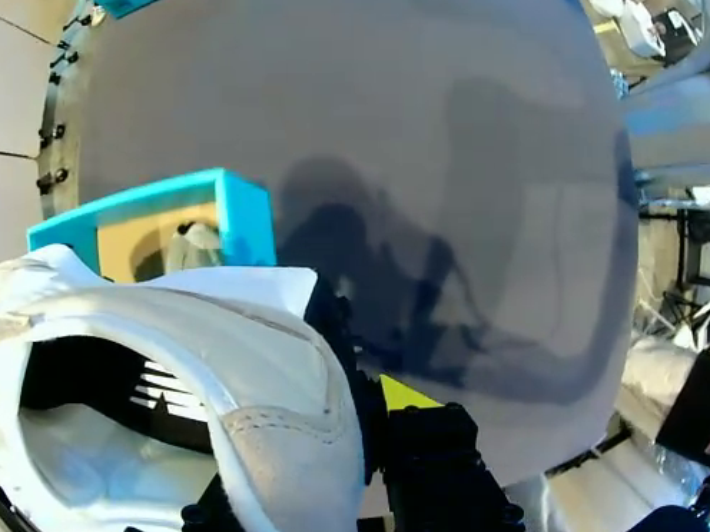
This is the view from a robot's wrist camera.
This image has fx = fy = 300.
**Distance between the spot at x=402, y=9 and the spot at x=467, y=17 please
Give it in cm. No need to be exact.**
approx. 10cm

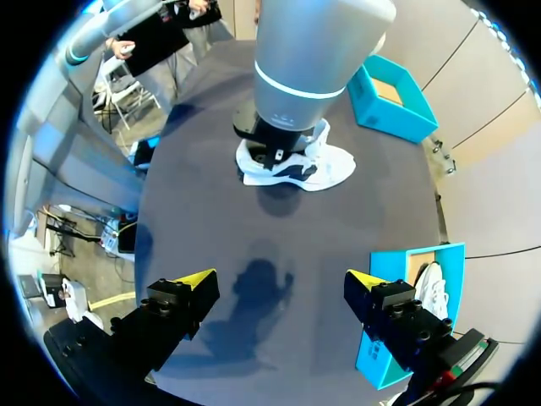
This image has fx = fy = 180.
**Distance between the shoe near x=325, y=165 and the spot at x=309, y=357 please
Give it in cm. No need to be exact.**
approx. 49cm

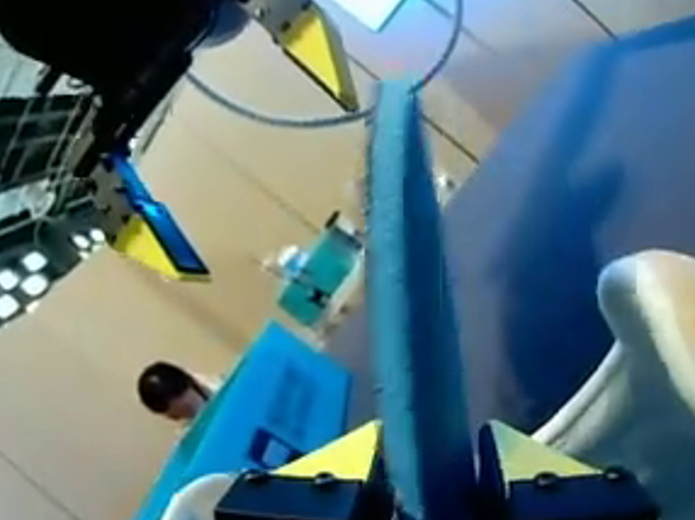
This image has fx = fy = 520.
**Distance between the spot at x=147, y=465 and the spot at x=81, y=302 please
Give it in cm. No need to be exact.**
approx. 91cm

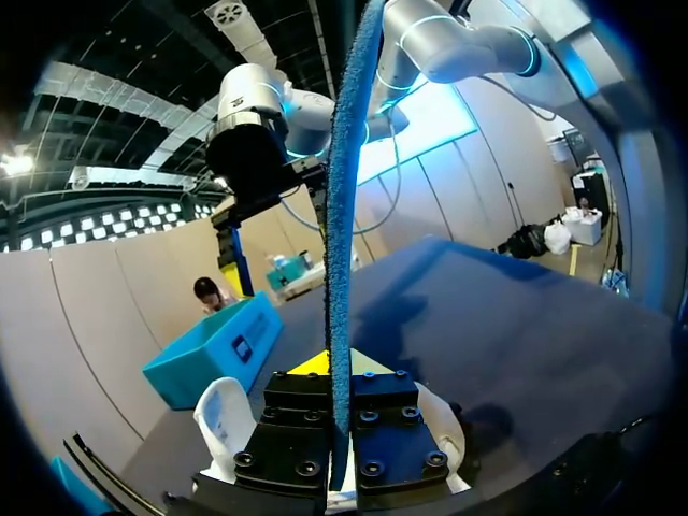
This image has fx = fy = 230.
**Distance between the shoe near x=220, y=413 and the insole near x=342, y=270 please
Give it in cm. No need to be exact.**
approx. 15cm

